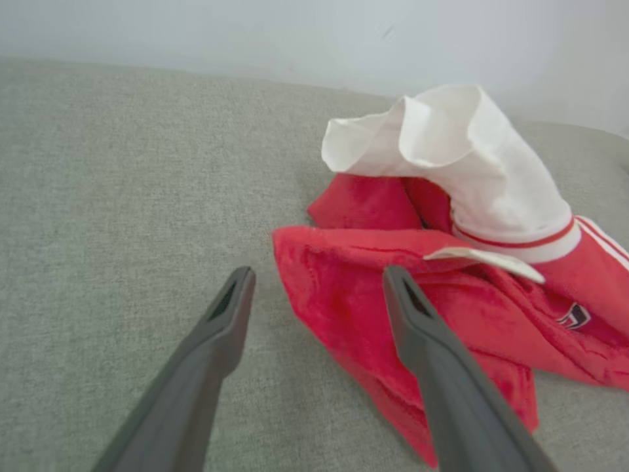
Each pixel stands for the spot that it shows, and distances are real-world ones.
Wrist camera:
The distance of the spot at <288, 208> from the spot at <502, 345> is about five inches.
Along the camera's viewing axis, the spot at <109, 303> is five inches out.
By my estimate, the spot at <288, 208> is seven inches from the camera.
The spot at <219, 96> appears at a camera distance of ten inches.
